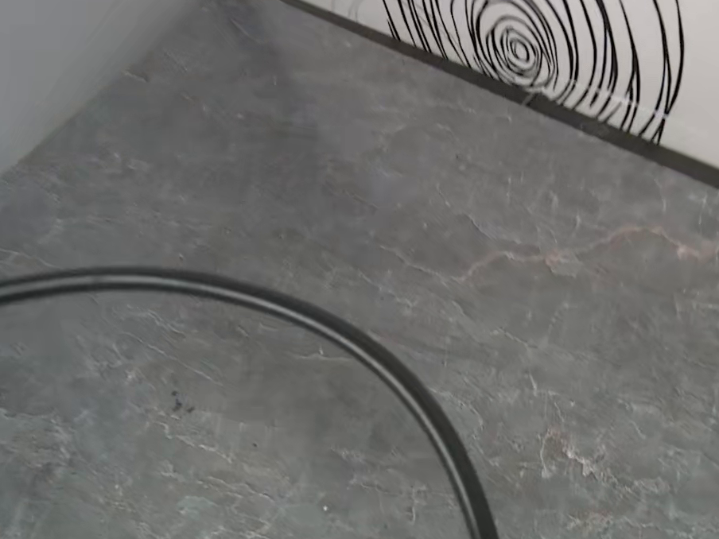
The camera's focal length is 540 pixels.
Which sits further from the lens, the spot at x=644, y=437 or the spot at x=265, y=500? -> the spot at x=265, y=500
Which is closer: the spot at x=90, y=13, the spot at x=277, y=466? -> the spot at x=277, y=466
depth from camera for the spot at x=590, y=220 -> around 0.385 m
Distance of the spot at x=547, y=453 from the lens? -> around 0.308 m
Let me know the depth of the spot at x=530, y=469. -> around 0.307 m
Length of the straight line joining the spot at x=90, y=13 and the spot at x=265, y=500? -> around 0.573 m
